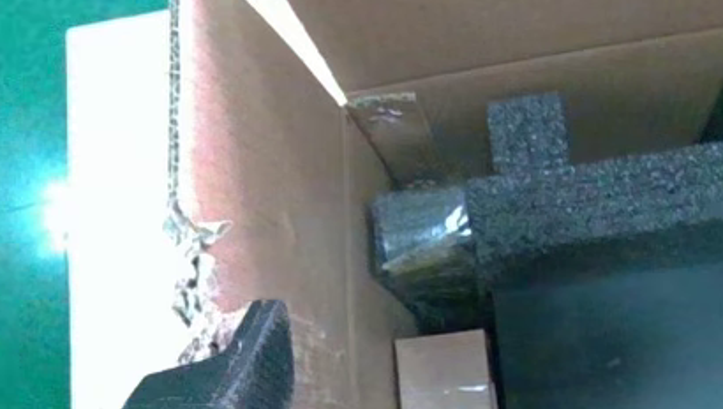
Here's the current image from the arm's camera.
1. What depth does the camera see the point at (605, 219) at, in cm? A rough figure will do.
34 cm
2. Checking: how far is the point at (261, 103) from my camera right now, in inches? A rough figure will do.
12 in
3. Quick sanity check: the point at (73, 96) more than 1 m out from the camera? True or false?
False
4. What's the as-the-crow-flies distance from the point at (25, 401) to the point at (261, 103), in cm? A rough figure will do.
29 cm
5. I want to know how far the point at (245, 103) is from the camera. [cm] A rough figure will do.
28 cm
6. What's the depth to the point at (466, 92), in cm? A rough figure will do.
37 cm
